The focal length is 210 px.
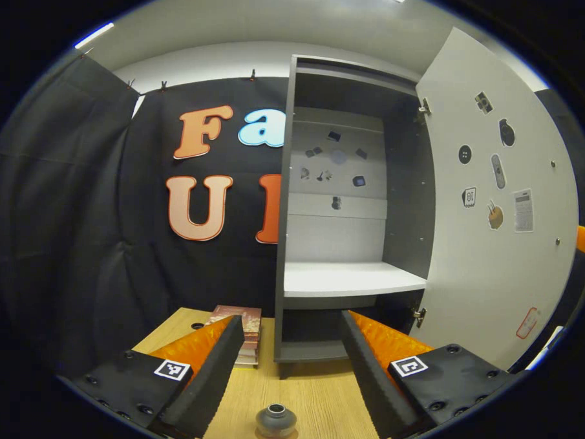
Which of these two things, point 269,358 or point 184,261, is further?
point 184,261

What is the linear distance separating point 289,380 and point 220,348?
20.23 inches

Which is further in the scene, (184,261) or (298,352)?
(184,261)

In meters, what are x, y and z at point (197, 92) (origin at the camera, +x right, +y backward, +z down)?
(-0.473, -0.778, -0.739)

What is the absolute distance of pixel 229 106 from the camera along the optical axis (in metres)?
0.80

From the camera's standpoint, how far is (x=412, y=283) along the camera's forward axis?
0.39m

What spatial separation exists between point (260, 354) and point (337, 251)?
0.46 meters

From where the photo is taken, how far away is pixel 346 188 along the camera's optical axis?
2.143 ft

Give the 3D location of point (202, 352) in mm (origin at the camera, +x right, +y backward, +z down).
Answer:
(-49, -83, 83)

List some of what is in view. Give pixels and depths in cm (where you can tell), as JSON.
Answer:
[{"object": "wooden table", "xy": [321, 402]}, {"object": "grey cabinet", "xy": [350, 201], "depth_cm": 64.6}, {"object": "small grey bottle", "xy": [276, 421]}]

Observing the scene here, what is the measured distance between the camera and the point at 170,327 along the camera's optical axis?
0.57m

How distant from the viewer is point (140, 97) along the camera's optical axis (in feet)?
2.36

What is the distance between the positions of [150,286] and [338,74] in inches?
45.13

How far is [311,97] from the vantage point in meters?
0.55

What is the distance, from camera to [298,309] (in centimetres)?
62.7

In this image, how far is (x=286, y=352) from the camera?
0.40 meters

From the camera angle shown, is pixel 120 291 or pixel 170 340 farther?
pixel 120 291

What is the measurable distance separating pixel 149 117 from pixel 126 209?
541 millimetres
